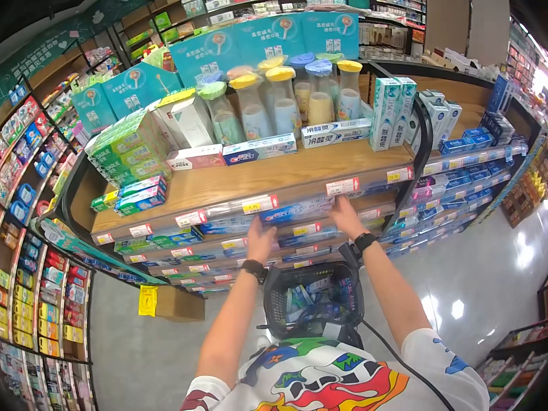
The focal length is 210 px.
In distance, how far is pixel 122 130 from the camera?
486 millimetres

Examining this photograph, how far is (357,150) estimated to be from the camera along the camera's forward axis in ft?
1.916

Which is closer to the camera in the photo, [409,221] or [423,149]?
[423,149]

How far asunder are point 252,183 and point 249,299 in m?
0.306

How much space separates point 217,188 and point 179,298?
1.099 meters

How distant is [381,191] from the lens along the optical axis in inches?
28.24

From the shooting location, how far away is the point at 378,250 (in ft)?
1.491

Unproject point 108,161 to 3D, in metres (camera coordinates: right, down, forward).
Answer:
(-0.526, -0.142, 0.509)

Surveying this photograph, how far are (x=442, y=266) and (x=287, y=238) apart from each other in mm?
1370

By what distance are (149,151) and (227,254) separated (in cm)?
53.4

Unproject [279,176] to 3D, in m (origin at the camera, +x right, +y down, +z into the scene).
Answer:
(0.015, -0.081, 0.577)

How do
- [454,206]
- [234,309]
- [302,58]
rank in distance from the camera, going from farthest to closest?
[454,206], [302,58], [234,309]

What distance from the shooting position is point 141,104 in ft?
2.007

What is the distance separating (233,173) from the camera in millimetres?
607

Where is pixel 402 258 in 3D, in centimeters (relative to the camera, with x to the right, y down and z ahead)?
(100.2, 41.0, 137.7)

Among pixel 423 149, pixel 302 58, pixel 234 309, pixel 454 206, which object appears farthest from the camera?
pixel 454 206

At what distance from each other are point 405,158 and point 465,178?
0.560 meters

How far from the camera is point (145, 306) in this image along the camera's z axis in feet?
3.603

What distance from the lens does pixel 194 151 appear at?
610 millimetres

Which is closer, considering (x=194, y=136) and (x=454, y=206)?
(x=194, y=136)

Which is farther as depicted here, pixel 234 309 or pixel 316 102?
pixel 316 102

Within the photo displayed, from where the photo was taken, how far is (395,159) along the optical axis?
21.58 inches

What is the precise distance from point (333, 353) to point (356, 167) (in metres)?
0.468
